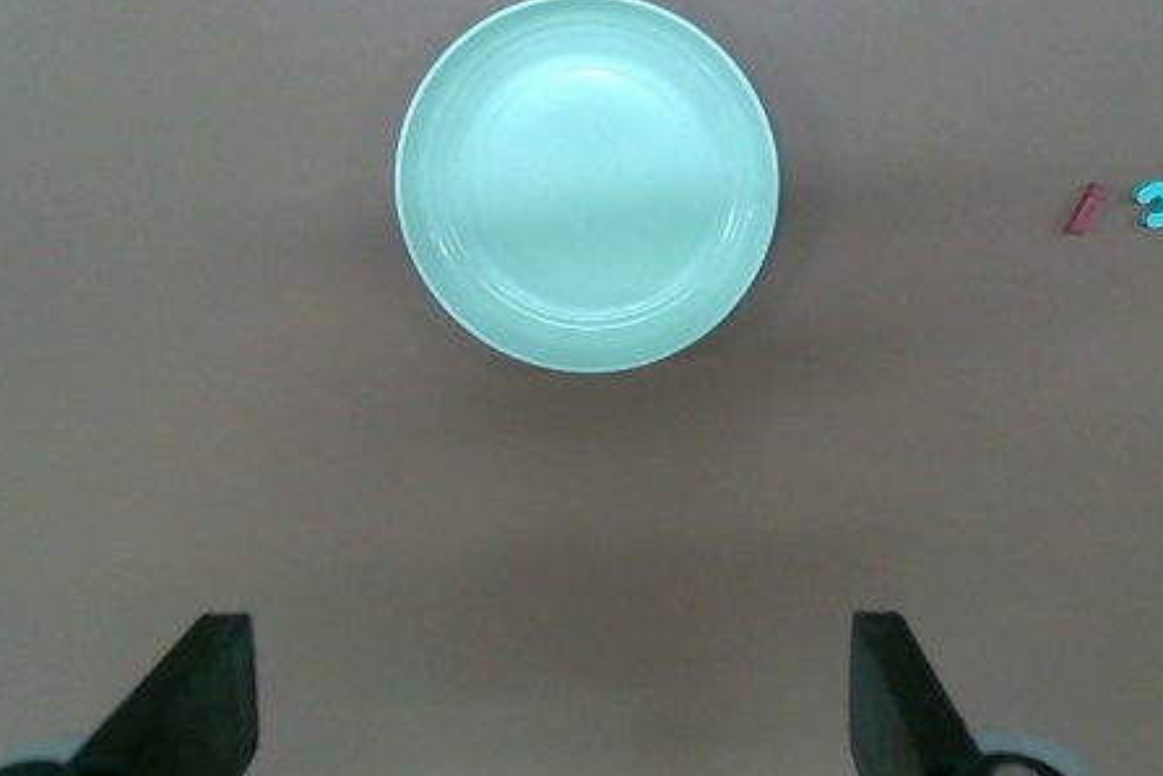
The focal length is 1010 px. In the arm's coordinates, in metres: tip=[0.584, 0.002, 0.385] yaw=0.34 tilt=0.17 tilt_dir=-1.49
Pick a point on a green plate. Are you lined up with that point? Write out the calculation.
Green plate: pixel (586, 149)
Going straight down, the gripper lands at: (631, 187)
Error right in the picture ≈ -0.024 m
Error up in the picture ≈ 0.020 m
Picture right, in the arm's axes = (cos(yaw), sin(yaw)) = (cos(0.34), sin(0.34)) = (0.943, 0.333)
Picture up, in the arm's axes = (-sin(yaw), cos(yaw)) = (-0.333, 0.943)
Move = error right × picture right + error up × picture up = -0.024 × (0.943, 0.333) + 0.020 × (-0.333, 0.943) = (-0.029, 0.011) m
Target = tip + move = (0.584, 0.002) + (-0.029, 0.011) = (0.555, 0.013) m
Length of the move = √((-0.029)² + 0.011²) = 0.031 m
Lined up (within 0.02 m)? 0.031 ≥ 0.02, so no
